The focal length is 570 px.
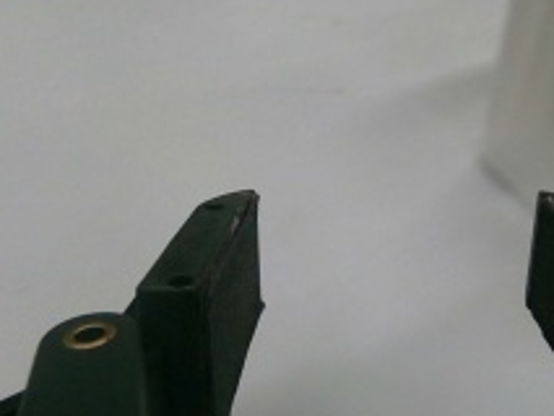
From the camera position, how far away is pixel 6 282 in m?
0.205

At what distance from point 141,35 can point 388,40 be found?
5.42 inches

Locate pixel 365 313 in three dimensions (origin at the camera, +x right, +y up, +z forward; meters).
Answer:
(0.031, -0.037, 0.194)

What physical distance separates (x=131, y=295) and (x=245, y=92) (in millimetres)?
124

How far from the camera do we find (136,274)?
20.7 cm

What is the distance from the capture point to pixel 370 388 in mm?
175

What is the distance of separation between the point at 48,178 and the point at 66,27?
120mm

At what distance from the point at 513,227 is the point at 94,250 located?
16.2 centimetres

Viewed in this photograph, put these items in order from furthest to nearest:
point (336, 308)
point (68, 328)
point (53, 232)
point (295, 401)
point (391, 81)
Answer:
point (391, 81)
point (53, 232)
point (336, 308)
point (295, 401)
point (68, 328)

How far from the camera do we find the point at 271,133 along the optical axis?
0.854 feet

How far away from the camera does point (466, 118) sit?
10.68 inches

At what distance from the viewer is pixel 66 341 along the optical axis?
0.228ft

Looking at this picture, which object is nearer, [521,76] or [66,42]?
[521,76]

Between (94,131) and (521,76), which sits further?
(94,131)

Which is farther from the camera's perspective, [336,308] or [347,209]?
[347,209]

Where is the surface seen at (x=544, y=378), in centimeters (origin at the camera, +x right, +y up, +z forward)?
(8.8, -5.6, 17.6)

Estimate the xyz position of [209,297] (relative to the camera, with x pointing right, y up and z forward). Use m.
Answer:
(-0.008, -0.012, 0.075)

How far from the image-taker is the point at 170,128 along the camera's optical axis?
26.1 centimetres

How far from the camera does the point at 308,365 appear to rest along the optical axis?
0.595ft

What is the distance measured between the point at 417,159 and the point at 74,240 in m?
0.145

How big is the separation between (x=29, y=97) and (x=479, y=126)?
0.701 feet

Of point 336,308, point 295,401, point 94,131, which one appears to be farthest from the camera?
point 94,131

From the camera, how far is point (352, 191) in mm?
235
